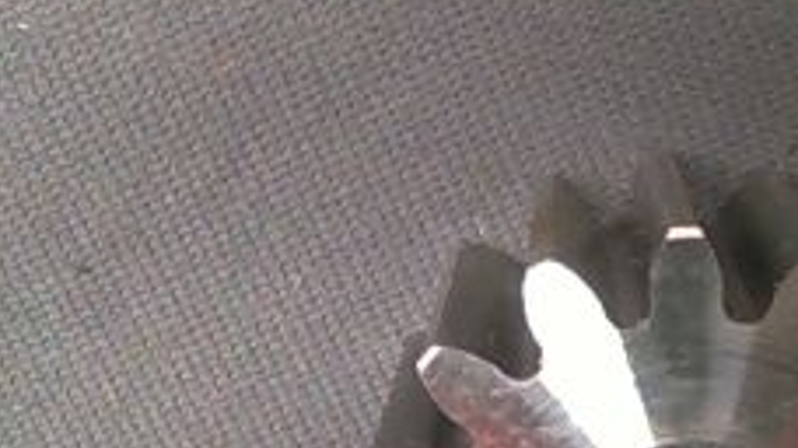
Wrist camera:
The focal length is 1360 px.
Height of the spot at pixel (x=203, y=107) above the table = 0.000 m
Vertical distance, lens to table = 0.100 m
